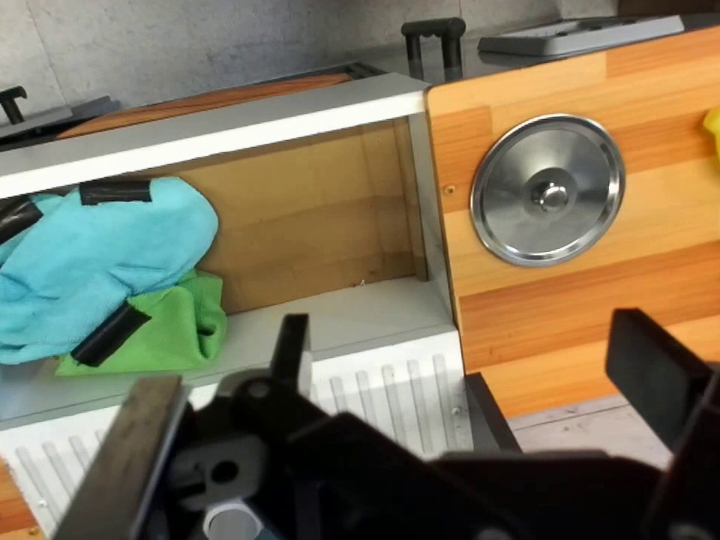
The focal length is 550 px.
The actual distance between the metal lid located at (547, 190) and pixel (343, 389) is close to 191 millimeters.
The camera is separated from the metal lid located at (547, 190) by 341 millimeters.
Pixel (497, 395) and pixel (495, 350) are 38 millimeters apart.
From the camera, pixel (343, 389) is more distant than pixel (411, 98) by 57 millimeters.
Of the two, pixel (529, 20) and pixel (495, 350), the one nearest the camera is pixel (495, 350).
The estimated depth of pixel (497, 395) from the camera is 401 millimeters.
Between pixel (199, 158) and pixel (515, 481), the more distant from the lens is pixel (199, 158).
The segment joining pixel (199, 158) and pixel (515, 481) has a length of 364 millimeters.
